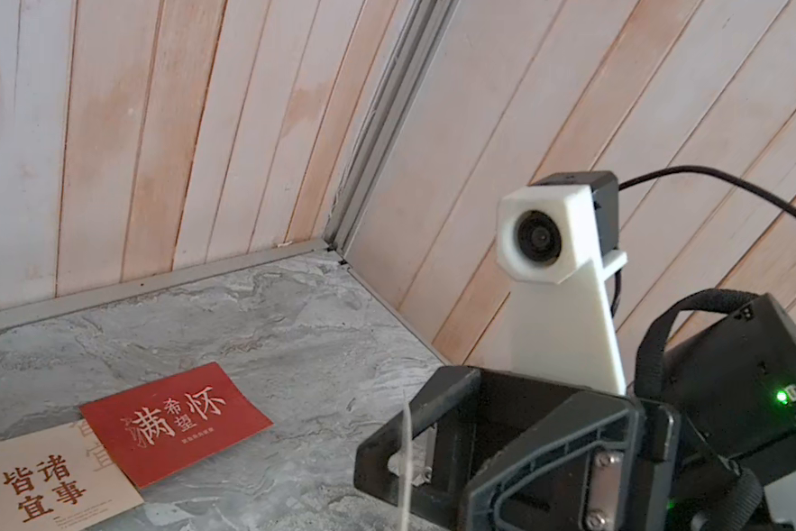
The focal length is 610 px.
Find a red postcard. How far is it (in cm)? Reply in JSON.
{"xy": [179, 417], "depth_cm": 53.0}
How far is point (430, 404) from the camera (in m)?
0.23
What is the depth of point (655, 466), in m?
0.21
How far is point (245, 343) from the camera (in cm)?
63.5
